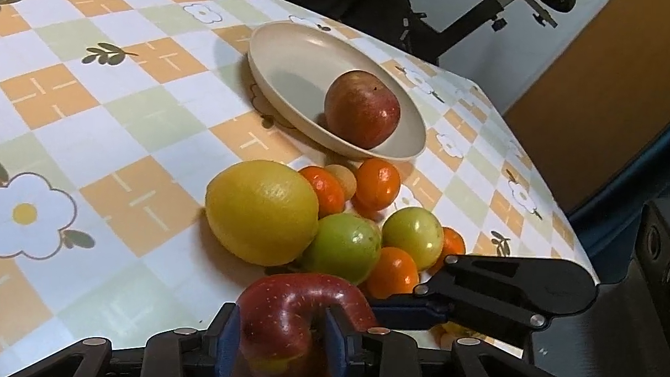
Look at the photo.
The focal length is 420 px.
**Question:** Before I do anything, I need to know how wide the yellow fruit near <262, 210> is. Roughly is fine. Spell it out.
**Answer:** six centimetres

**Question:** Which is the more faraway one, the beige plate or the yellow fruit near <262, 210>?
**Answer:** the beige plate

